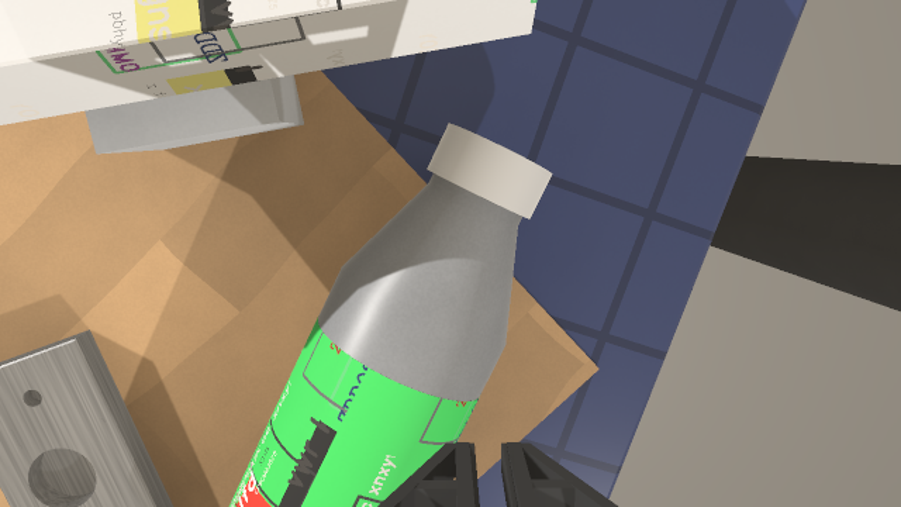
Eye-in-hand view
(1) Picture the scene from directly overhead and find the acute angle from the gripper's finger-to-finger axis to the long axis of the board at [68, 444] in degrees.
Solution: 70 degrees.
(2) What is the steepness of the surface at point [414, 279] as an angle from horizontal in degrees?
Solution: 30 degrees.
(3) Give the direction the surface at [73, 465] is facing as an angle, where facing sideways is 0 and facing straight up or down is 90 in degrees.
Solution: 90 degrees.
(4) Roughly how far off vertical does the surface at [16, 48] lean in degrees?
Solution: 63 degrees.
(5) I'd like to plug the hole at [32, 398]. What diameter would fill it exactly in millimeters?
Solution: 5 mm.
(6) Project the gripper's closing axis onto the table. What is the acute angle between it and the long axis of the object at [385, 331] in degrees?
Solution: 64 degrees.
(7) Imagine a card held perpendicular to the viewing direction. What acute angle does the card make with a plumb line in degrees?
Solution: 79 degrees.
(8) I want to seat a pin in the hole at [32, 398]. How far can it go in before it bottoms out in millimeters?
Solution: 5 mm.
